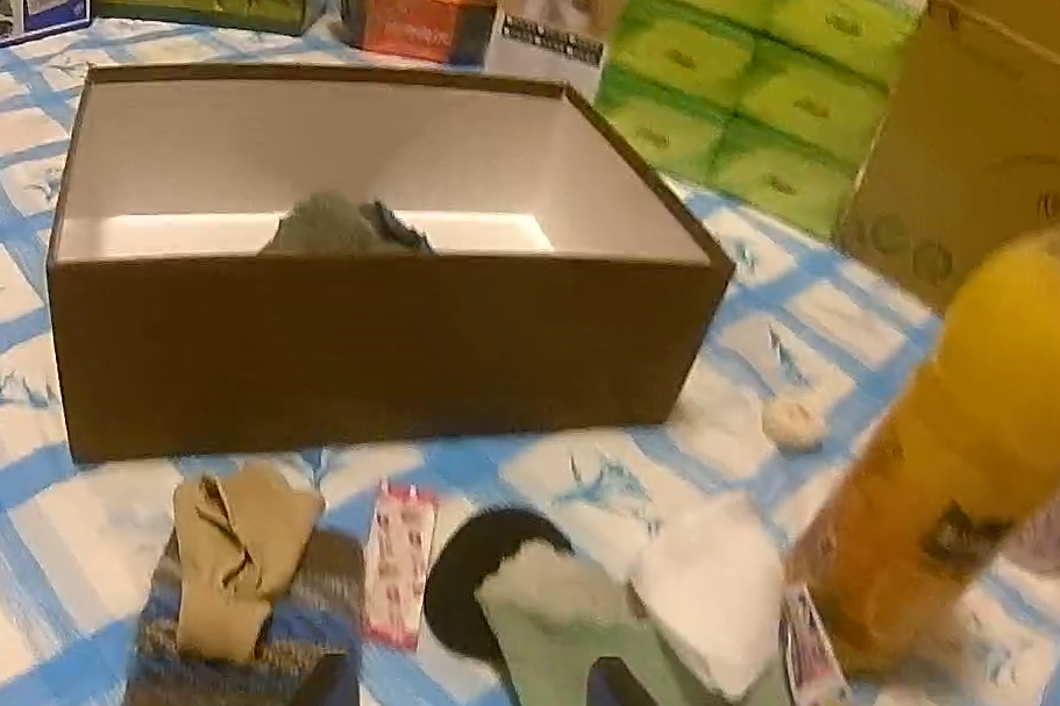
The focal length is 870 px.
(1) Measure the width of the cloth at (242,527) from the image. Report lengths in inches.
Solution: 2.0 in
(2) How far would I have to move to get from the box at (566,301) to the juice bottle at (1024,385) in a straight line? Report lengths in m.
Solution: 0.220 m
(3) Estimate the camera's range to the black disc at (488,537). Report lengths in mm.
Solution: 416 mm
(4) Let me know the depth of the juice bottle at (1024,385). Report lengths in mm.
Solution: 286 mm
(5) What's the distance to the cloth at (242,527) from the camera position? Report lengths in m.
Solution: 0.351 m
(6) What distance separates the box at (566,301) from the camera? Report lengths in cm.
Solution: 41.9 cm
